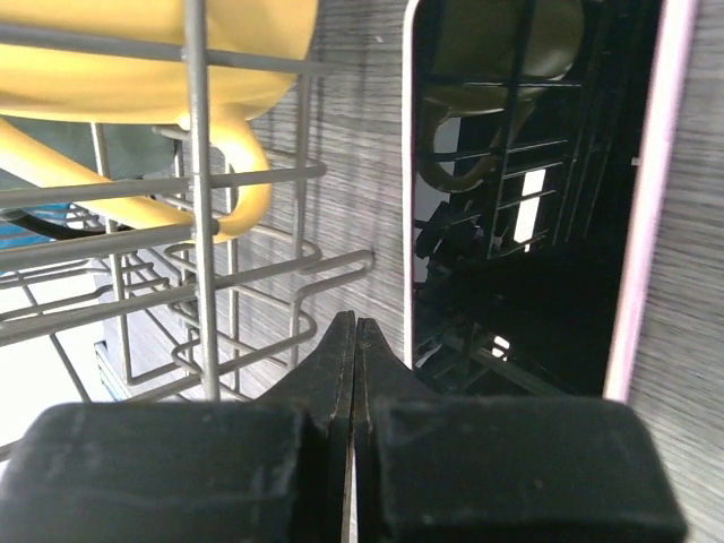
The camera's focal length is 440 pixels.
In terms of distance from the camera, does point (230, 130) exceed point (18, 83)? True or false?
true
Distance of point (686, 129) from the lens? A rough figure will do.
about 4 inches
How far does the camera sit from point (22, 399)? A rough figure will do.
about 26 inches
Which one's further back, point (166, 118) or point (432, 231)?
point (432, 231)
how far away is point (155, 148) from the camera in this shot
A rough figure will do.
about 8 inches
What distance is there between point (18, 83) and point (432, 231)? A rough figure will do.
about 5 inches
